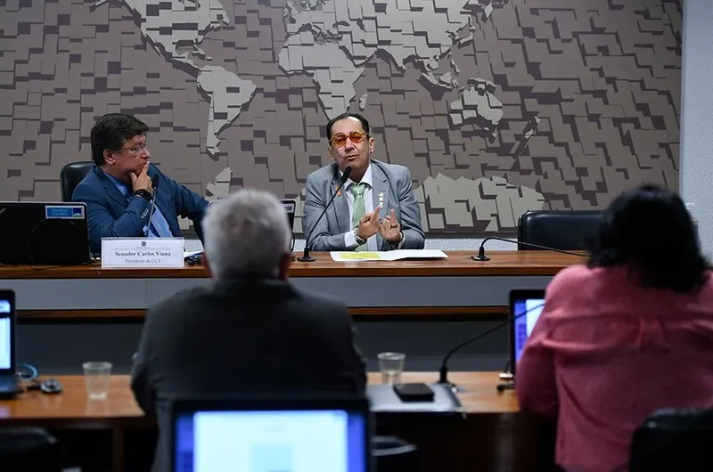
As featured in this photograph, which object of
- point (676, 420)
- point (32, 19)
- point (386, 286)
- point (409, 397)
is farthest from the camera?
point (32, 19)

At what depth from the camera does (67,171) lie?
8008 millimetres

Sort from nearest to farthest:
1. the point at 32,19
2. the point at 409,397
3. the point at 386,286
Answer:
the point at 409,397
the point at 386,286
the point at 32,19

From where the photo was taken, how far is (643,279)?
11.7ft

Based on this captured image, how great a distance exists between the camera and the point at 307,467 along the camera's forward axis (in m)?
2.80

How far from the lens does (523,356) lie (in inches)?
146

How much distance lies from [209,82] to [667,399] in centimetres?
611

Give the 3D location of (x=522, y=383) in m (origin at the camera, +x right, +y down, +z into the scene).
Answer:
(0.35, 0.31, 3.73)

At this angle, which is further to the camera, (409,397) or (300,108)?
(300,108)

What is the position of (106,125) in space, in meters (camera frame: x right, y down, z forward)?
(-1.07, -0.47, 7.61)

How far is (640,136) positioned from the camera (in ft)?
32.1

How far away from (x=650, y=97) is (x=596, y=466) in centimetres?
651

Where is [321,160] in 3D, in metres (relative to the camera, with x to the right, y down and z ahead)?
(-0.19, -0.40, 9.39)

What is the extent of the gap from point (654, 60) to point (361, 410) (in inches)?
291

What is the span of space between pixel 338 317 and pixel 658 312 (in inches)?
28.3

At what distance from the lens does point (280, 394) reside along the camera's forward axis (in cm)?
287

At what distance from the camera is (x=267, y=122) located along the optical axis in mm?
9359

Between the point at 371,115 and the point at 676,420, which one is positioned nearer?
the point at 676,420

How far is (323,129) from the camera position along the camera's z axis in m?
9.40

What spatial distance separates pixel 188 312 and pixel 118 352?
130 inches

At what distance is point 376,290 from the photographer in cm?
646

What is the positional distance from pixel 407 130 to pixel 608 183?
46.2 inches

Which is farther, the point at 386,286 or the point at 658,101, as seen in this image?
the point at 658,101
